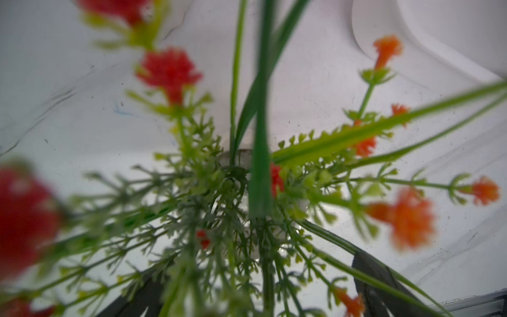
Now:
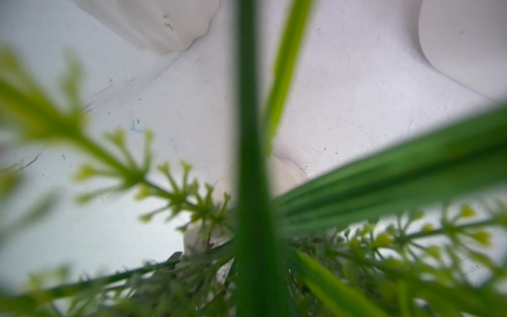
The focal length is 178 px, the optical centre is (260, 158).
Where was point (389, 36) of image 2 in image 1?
[332, 29]
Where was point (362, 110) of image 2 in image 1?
[316, 89]
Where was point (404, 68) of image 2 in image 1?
[345, 55]
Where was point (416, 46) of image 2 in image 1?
[352, 37]
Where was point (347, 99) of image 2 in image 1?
[303, 80]
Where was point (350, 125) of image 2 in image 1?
[307, 102]
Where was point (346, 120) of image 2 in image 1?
[304, 97]
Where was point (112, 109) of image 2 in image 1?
[95, 93]
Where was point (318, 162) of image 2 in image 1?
[284, 134]
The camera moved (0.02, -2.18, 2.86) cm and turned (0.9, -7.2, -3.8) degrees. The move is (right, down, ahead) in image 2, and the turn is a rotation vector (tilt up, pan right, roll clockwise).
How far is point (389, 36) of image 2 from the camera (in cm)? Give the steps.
Match in image 1: (332, 29)
Lens distortion: small, but non-square pixels can throw off triangulation
Depth ≈ 13.8 cm
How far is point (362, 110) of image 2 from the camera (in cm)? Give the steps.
Match in image 1: (316, 89)
Lens distortion: small
Corrected for the turn = (316, 89) rotated by (-0.9, 7.2, 3.8) degrees = (346, 94)
Disparity in x = 346 - 362 = -16 px
Pixels from centre = 346 - 260 = 86 px
Depth = (focal length * move right - pixels from centre * move ahead) / disparity = (178 * 0.02 - 86 * 2.86) / (-16) = (3.56 - 245.96) / (-16) = -242.4 / (-16) = 15.2 cm
